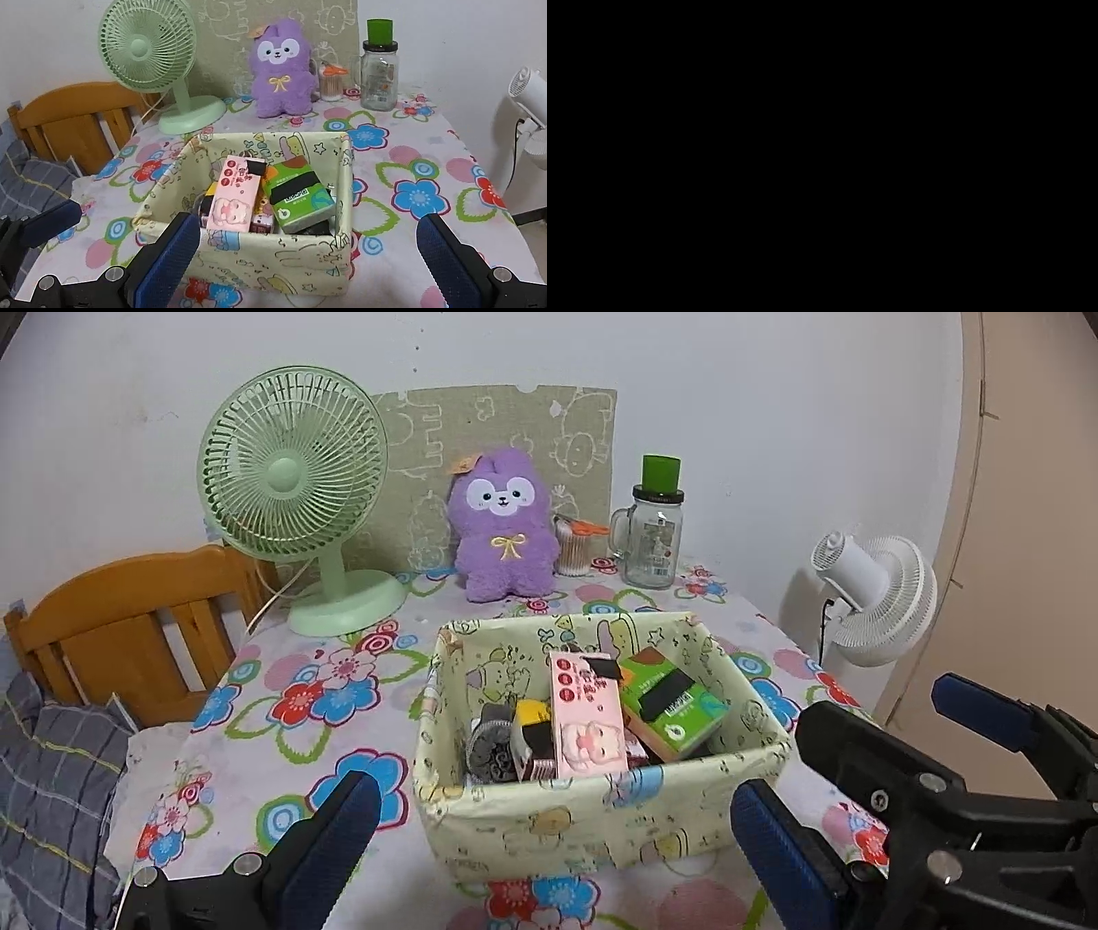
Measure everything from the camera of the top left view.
(1) I need the width of the purple plush toy near [281, 69].
Solution: roughly 125 mm
(2) Check which of the pink tissue pack near [233, 197] and the pale yellow fabric basket near [264, 256] is farther from the camera.
Solution: The pink tissue pack sits farther back.
(3) The green desk fan near [151, 52] and the green tissue pack near [298, 197]: which of them is farther from the lens?
Solution: It would be the green desk fan.
